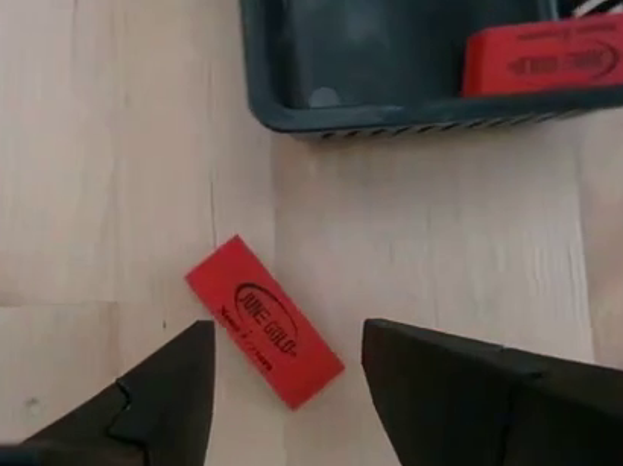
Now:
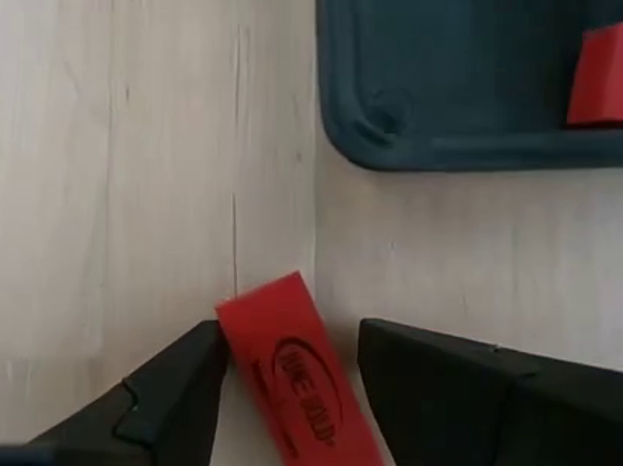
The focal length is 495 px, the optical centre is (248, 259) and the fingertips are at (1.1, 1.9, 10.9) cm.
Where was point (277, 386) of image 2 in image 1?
[243, 321]
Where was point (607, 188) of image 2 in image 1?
[495, 153]
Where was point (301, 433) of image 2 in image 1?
[269, 351]
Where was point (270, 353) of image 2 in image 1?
[232, 298]
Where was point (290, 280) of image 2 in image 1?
[234, 242]
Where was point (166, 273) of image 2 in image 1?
[162, 236]
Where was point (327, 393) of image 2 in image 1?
[281, 318]
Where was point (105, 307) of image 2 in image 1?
[118, 266]
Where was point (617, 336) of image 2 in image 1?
[511, 270]
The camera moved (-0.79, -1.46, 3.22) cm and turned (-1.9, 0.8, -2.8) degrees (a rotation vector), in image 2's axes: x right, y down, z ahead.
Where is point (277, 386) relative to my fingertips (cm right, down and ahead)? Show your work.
Same point in image 1: (243, 321)
Lens distortion: small
With the camera's turn undone = (243, 321) rotated by (1.9, -0.8, 2.8) degrees = (234, 304)
Disparity in y = 304 − 386 = -82 px
Pixels from centre = 304 − 259 = 45 px
Depth = (focal length × move down − pixels from centre × move ahead) / disparity = (495 × (-1.46) − 45 × 3.22) / (-82) = (-722.7 − 144.9) / (-82) = -867.6 / (-82) = 10.6 cm
Right of the camera = (x − centre x) × depth / focal length = (277 − 248) × 10.6 / 495 = 0.6 cm
Down from the camera = (y − centre y) × depth / focal length = (386 − 259) × 10.6 / 495 = 2.7 cm
Offset = (right, down, depth) − fingertips = (0.6, 2.7, 10.6) − (1.1, 1.9, 10.9) = (-0.5, 0.8, -0.3) cm
Between the fingers? yes
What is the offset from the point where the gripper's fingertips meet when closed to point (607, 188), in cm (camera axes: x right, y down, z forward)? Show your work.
Same point in image 1: (495, 153)
Lens distortion: small
With the camera's turn undone = (495, 153) rotated by (1.9, -0.8, 2.8) degrees = (493, 149)
Disparity in x = 493 − 607 = -114 px
Pixels from centre = 493 − 248 = 245 px
Depth = (focal length × move right − pixels from centre × move ahead) / disparity = (495 × (-0.79) − 245 × 3.22) / (-114) = (-391.05 − 788.9) / (-114) = -1179.95 / (-114) = 10.4 cm
Right of the camera = (x − centre x) × depth / focal length = (607 − 248) × 10.4 / 495 = 7.5 cm
Down from the camera = (y − centre y) × depth / focal length = (188 − 259) × 10.4 / 495 = -1.5 cm
Offset = (right, down, depth) − fingertips = (7.5, -1.5, 10.4) − (1.1, 1.9, 10.9) = (6.4, -3.4, -0.5) cm
Between the fingers? no
